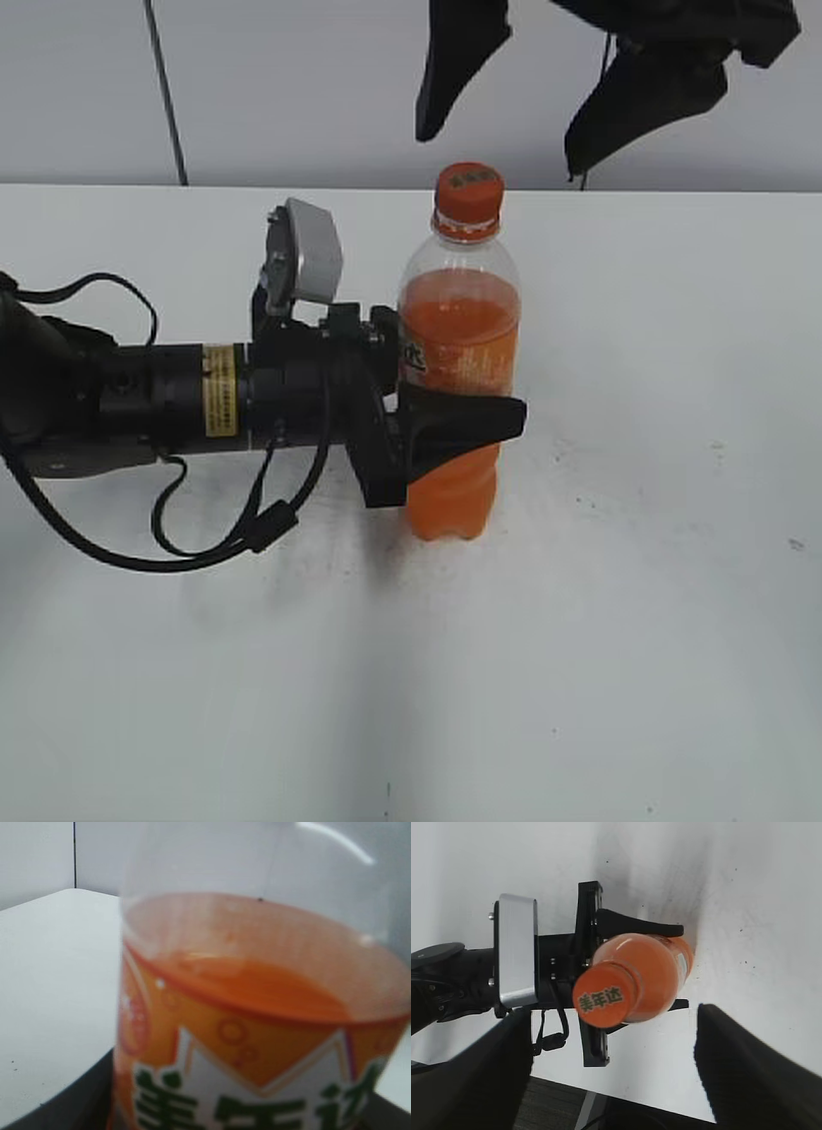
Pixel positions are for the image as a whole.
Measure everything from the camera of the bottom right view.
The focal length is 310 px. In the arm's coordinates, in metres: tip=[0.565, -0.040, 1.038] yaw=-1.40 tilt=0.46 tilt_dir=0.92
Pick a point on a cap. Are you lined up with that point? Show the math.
Cap: at (606, 995)
Spot straight below the gripper: (635, 1010)
Offset right in the image ≈ -0.012 m
Offset up in the image ≈ 0.008 m
Image right, in the arm's axes = (cos(yaw), sin(yaw)) = (cos(-1.40), sin(-1.40)) = (0.170, -0.985)
Image up, in the arm's axes = (-sin(yaw), cos(yaw)) = (0.985, 0.170)
Move = offset right × image right + offset up × image up = -0.012 × (0.170, -0.985) + 0.008 × (0.985, 0.170) = (0.006, 0.013) m
New position = tip + move = (0.565, -0.040) + (0.006, 0.013) = (0.571, -0.027) m
Length of the move = √(0.006² + 0.013²) = 0.014 m
Lined up (within 0.02 m)? 0.014 < 0.02, so yes
